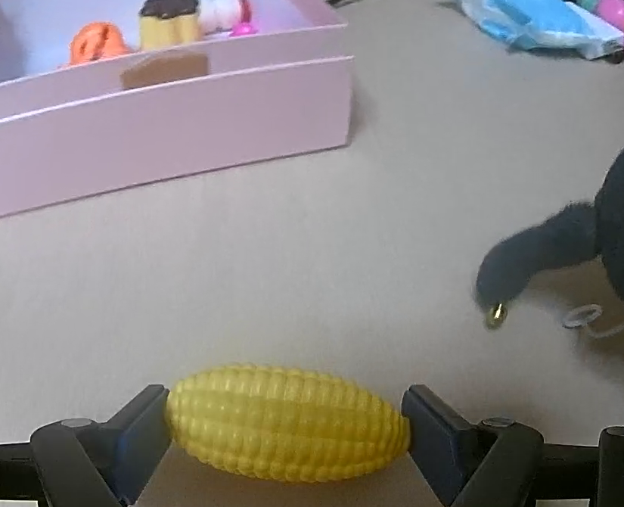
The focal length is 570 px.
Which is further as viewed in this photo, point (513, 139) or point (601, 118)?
point (601, 118)

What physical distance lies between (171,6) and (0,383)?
0.248m

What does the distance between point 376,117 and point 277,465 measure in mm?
230

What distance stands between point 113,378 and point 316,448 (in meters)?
0.090

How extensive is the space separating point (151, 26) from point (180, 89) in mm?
116

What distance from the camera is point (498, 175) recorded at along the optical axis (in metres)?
0.283

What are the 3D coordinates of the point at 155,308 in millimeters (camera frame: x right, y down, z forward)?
(-59, 21, 209)

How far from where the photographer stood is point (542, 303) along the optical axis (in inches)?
8.71

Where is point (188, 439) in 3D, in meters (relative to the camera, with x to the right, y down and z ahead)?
(-0.030, 0.046, 0.133)

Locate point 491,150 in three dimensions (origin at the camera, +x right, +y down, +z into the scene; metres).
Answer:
(0.099, -0.057, 0.300)

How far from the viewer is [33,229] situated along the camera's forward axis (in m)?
0.236

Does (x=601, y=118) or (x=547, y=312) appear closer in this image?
(x=547, y=312)

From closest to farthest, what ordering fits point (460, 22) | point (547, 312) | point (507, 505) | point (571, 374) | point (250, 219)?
point (507, 505), point (571, 374), point (547, 312), point (250, 219), point (460, 22)

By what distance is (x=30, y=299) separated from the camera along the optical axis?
0.208 metres

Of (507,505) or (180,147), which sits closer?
(507,505)

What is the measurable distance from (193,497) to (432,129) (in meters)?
0.234

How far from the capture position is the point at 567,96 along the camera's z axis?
1.178 ft

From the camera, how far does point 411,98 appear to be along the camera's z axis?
13.14 inches

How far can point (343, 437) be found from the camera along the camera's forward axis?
0.430 feet

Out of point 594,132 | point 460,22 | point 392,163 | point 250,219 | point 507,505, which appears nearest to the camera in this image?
point 507,505

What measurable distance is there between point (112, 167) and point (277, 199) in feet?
0.254

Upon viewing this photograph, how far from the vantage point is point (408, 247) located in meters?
0.241

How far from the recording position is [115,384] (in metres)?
0.184
